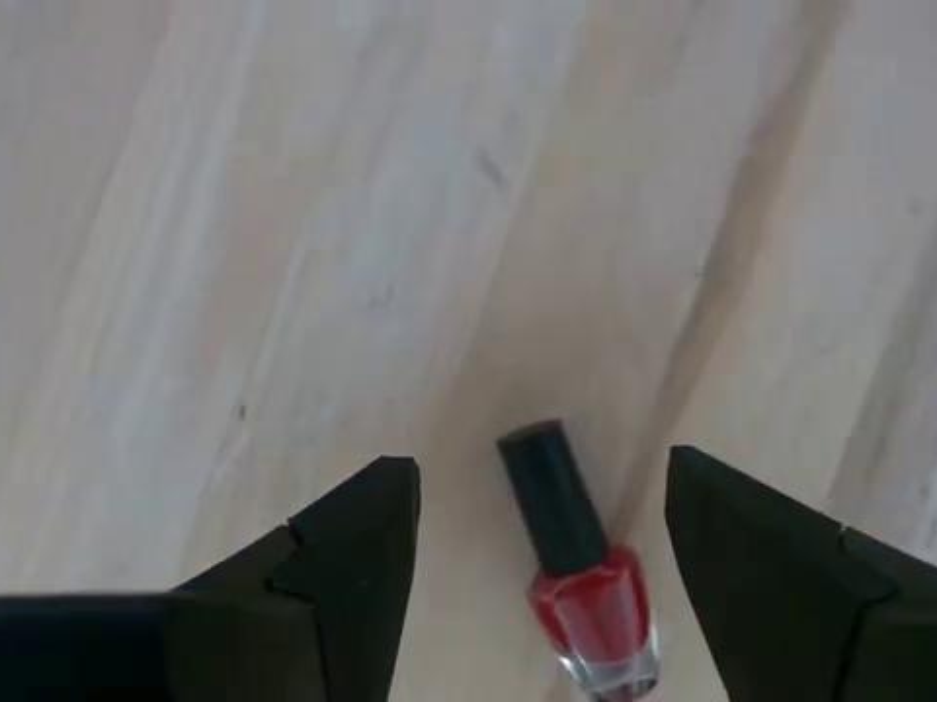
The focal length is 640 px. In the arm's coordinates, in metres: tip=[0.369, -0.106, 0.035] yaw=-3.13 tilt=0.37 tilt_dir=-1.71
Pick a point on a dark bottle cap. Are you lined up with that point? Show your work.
Dark bottle cap: pixel (547, 484)
Where the gripper would land: (518, 444)
Offset right in the picture ≈ 0.006 m
Offset up in the picture ≈ -0.009 m
Picture right, in the arm's axes = (cos(yaw), sin(yaw)) = (cos(-3.13), sin(-3.13)) = (-1.000, -0.012)
Picture up, in the arm's axes = (-sin(yaw), cos(yaw)) = (0.012, -1.000)
Move = offset right × picture right + offset up × picture up = 0.006 × (-1.000, -0.012) + (-0.009) × (0.012, -1.000) = (-0.006, 0.009) m
Goal = tip + move = (0.369, -0.106) + (-0.006, 0.009) = (0.363, -0.097) m
Distance to move = √((-0.006)² + 0.009²) = 0.011 m
Lined up (within 0.02 m)? 0.011 < 0.02, so yes
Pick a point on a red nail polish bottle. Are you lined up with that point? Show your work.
Red nail polish bottle: pixel (586, 593)
Where the gripper would land: (518, 444)
Offset right in the picture ≈ 0.015 m
Offset up in the picture ≈ -0.032 m
Picture right, in the arm's axes = (cos(yaw), sin(yaw)) = (cos(-3.13), sin(-3.13)) = (-1.000, -0.012)
Picture up, in the arm's axes = (-sin(yaw), cos(yaw)) = (0.012, -1.000)
Move = offset right × picture right + offset up × picture up = 0.015 × (-1.000, -0.012) + (-0.032) × (0.012, -1.000) = (-0.015, 0.032) m
Goal = tip + move = (0.369, -0.106) + (-0.015, 0.032) = (0.354, -0.074) m
Distance to move = √((-0.015)² + 0.032²) = 0.035 m
Lined up (within 0.02 m)? 0.035 ≥ 0.02, so no
